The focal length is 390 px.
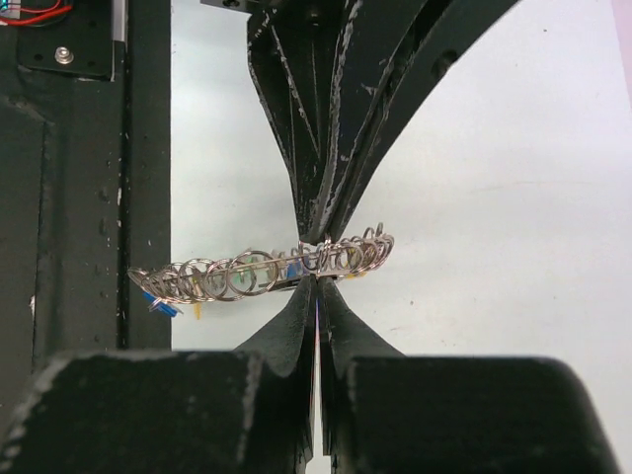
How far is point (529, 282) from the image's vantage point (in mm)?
495

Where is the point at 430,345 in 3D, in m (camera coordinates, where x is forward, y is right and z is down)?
(0.431, 0.122, 0.118)

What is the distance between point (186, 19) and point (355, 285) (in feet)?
1.076

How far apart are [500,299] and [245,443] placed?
501 millimetres

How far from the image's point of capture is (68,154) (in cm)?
33.3

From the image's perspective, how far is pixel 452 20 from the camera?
0.110m

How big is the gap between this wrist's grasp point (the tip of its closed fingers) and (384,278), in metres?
0.286

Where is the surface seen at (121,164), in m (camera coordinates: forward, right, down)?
(0.352, -0.183, -0.069)

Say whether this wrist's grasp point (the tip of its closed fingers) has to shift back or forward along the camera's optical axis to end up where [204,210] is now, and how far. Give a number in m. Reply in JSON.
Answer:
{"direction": "forward", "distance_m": 0.219}

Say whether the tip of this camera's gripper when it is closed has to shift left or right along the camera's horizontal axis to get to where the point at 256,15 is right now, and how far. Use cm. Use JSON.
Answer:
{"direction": "left", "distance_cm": 2.2}

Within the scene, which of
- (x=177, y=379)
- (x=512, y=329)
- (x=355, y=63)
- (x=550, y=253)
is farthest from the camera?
(x=550, y=253)

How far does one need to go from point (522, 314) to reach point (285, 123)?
44.5 cm

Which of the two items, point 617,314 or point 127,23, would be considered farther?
point 617,314

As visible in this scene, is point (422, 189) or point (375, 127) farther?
point (422, 189)

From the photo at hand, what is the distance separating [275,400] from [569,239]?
1.960 feet

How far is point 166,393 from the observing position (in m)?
0.032

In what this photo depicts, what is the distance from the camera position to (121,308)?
1.100ft

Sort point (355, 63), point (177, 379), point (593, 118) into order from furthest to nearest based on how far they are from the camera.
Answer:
point (593, 118) → point (355, 63) → point (177, 379)

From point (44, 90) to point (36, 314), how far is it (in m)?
0.194

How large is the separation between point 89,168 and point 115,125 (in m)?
0.046

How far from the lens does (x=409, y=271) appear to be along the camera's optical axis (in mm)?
437

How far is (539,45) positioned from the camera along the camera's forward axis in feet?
1.871

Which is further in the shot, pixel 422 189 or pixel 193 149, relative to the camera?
pixel 422 189

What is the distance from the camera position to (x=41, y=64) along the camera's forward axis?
0.334 metres

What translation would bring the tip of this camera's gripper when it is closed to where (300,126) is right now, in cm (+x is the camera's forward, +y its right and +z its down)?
(-0.1, -0.6, -6.0)

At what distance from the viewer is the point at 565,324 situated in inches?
19.76

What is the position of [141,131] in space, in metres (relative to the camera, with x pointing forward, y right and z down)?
(0.365, -0.170, -0.103)
